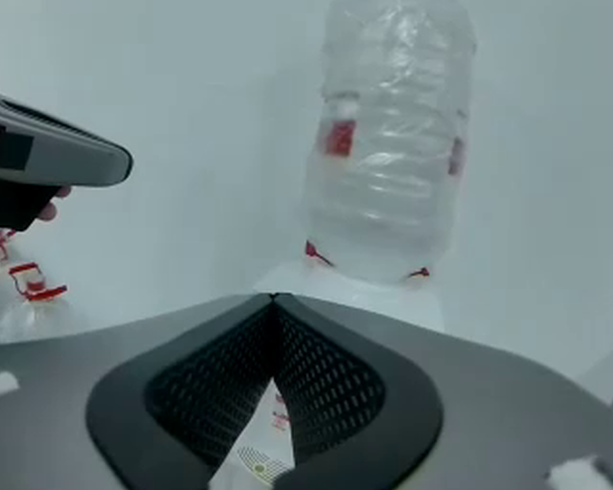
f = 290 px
depth check: the spot at (311, 272) vs the spot at (58, 96), which is farther
Answer: It would be the spot at (58, 96).
At what distance from the camera does the spot at (198, 12) appear (centimetres)?
Answer: About 60.2 cm from the camera.
Depth estimate for the spot at (192, 43), please. Give it in centimetres.
Answer: Looks like 63.1 cm.
Is the spot at (516, 178) farther from the camera than the spot at (79, 307)? (yes/no)
Answer: No.
What distance is the spot at (485, 142) from the camera at (centimetres)?
Answer: The depth is 56.6 cm.
